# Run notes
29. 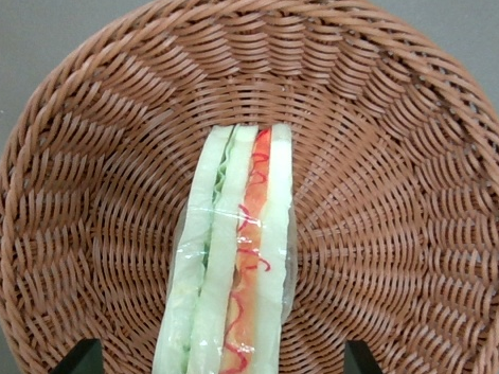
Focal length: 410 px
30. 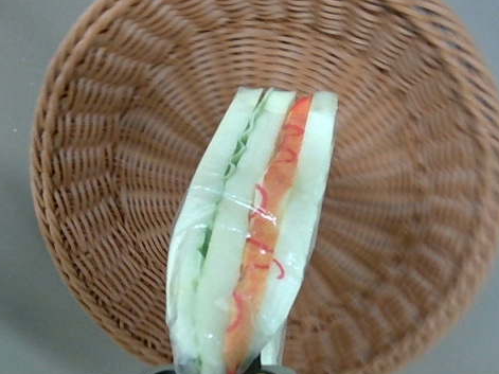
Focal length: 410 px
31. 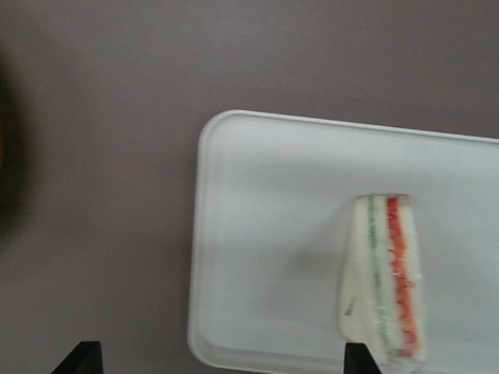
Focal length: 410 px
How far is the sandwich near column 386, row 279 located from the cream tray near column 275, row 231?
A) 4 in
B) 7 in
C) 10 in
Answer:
A
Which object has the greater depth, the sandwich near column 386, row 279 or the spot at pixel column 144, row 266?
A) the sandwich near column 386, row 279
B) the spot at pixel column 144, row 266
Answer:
B
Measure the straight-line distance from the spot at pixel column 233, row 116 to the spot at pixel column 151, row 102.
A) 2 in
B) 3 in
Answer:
B
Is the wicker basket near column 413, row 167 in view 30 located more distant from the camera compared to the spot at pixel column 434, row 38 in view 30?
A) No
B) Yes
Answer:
B
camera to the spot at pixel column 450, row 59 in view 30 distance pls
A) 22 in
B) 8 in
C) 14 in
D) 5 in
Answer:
B
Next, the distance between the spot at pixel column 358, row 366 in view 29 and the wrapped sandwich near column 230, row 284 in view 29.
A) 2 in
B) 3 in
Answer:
B
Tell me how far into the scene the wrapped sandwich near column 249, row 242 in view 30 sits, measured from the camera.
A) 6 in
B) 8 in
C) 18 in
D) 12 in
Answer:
A
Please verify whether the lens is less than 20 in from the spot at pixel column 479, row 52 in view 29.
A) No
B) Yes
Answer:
B
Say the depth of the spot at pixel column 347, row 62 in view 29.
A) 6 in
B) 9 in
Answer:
B
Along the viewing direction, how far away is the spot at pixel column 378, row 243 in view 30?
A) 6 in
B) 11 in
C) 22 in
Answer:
B
